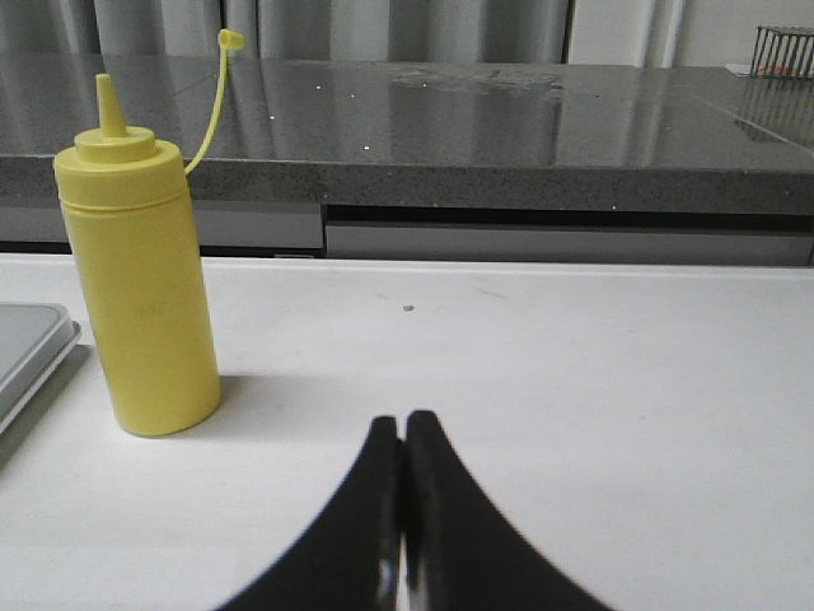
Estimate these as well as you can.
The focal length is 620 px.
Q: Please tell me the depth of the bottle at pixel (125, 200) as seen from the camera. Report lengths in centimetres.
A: 30.8
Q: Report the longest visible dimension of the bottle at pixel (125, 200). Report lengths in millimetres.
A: 199
